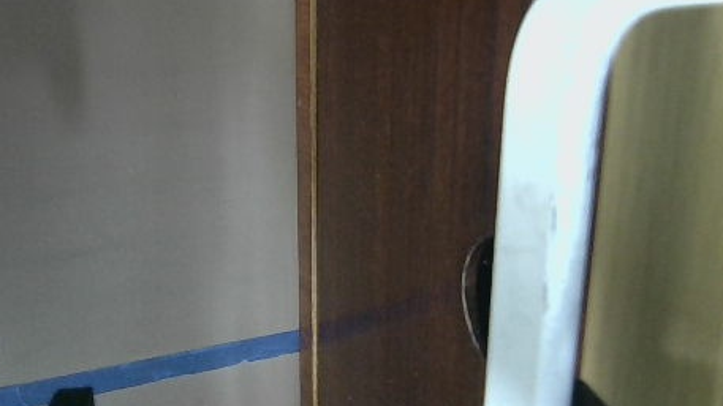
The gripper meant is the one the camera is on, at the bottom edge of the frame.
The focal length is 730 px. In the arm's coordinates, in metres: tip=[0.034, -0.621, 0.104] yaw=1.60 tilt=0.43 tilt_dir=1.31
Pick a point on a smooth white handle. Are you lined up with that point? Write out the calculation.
Smooth white handle: at (575, 27)
Where the gripper would land: (167, 234)
Error right in the picture ≈ 0.018 m
Error up in the picture ≈ 0.083 m
Picture right, in the arm's axes = (cos(yaw), sin(yaw)) = (cos(1.60), sin(1.60)) = (-0.029, 1.000)
Picture up, in the arm's axes = (-sin(yaw), cos(yaw)) = (-1.000, -0.029)
Move = error right * picture right + error up * picture up = 0.018 * (-0.029, 1.000) + 0.083 * (-1.000, -0.029) = (-0.084, 0.016) m
New position = tip + move = (0.034, -0.621) + (-0.084, 0.016) = (-0.050, -0.605) m
Distance to move = sqrt((-0.084)^2 + 0.016^2) = 0.086 m
Lined up (within 0.02 m)? 0.086 >= 0.02, so no
